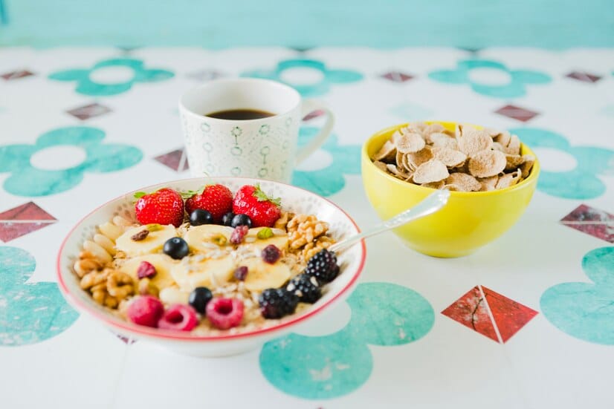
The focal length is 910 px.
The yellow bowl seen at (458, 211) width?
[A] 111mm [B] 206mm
A
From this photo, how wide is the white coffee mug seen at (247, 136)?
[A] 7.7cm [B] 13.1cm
A
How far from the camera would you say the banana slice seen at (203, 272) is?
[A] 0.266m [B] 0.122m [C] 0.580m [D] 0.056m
C
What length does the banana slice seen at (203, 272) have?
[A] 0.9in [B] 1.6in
B
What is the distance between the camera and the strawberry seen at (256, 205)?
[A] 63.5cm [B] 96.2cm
A
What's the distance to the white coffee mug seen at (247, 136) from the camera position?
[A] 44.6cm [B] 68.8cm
B
